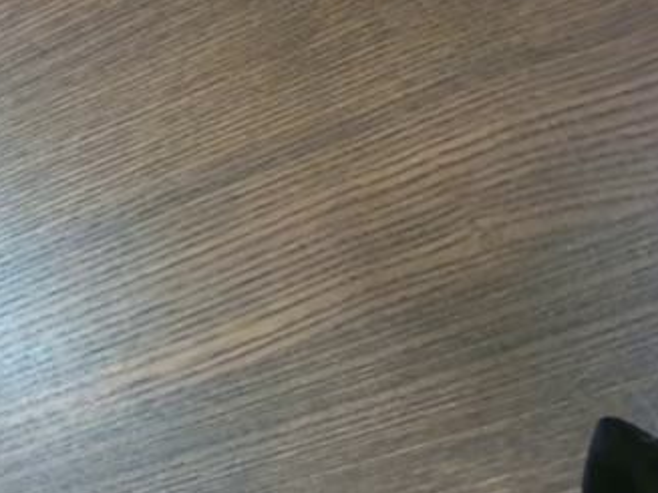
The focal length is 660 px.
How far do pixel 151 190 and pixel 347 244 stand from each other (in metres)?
0.062

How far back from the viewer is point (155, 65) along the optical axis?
0.647 feet

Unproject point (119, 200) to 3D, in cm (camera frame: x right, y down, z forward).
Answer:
(-6.5, -1.4, 19.8)

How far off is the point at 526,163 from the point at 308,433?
3.93 inches

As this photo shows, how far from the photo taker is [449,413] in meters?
0.192

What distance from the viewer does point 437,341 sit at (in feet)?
0.629

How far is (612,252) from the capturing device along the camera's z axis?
189 millimetres

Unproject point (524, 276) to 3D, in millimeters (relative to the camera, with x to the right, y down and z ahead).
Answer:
(54, 8, 190)

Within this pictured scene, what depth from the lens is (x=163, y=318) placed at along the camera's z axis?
0.197 m

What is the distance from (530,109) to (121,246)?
12.8 centimetres

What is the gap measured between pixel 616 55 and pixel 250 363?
137 millimetres

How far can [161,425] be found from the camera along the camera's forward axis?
0.648ft

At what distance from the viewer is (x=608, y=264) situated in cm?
18.9

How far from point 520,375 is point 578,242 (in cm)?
4.1

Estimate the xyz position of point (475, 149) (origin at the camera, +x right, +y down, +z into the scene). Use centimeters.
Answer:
(4.2, -2.8, 19.1)

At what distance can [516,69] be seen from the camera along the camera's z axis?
0.624ft

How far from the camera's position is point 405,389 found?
0.193 metres
